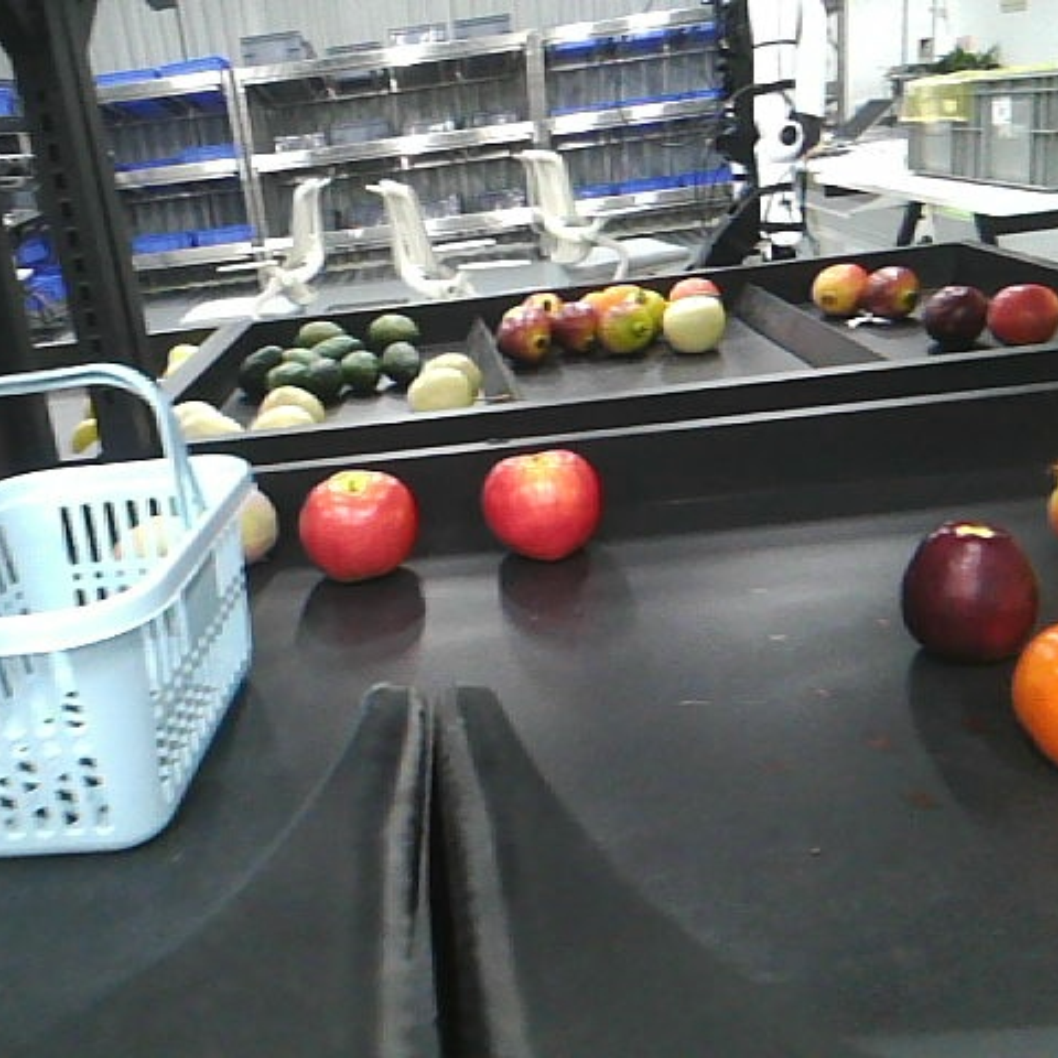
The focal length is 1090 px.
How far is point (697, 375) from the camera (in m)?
1.40
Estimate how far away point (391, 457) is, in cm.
100.5
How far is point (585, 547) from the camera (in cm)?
92.5
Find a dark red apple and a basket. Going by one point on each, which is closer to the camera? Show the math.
Dark red apple: pixel (968, 583), depth ~ 64.8 cm
Basket: pixel (38, 666), depth ~ 54.6 cm
Comparison: 54.6 < 64.8
Closer: basket
